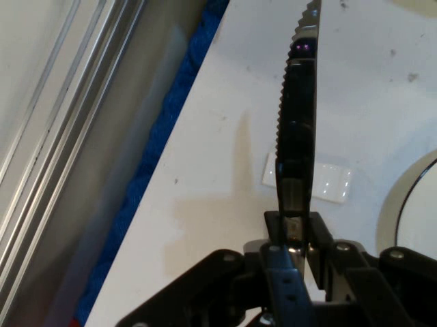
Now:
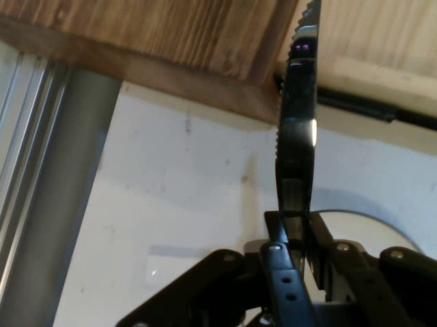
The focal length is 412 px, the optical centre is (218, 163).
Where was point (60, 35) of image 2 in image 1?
out of view
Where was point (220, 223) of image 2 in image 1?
[366, 127]
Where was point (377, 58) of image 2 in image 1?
out of view
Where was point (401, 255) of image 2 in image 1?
on the gripper
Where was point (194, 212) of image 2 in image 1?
[332, 110]
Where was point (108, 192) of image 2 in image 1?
[223, 71]
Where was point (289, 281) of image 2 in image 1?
on the gripper
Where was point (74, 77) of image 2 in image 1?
out of view
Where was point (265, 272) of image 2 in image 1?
on the gripper
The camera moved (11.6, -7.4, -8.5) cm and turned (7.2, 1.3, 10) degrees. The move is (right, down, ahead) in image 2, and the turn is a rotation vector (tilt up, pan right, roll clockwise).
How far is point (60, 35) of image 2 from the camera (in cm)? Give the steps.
Same point in image 1: out of view, so can't triangulate
Estimated depth ≈ 41.1 cm
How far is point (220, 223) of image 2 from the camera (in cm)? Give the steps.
Same point in image 1: (366, 127)
Lens distortion: small
Corrected for the turn = (366, 127) rotated by (-7.2, -1.3, -10) degrees = (351, 155)
Parallax in x = 351 - 220 = 131 px
Pixels from centre = 351 - 218 = 133 px
Depth = (focal length × move right - pixels from centre × move ahead) / parallax = (412 × 11.6 - 133 × (-8.5)) / 131 = (4779.2 - (-1130.5)) / 131 = 5909.7 / 131 = 45.1 cm
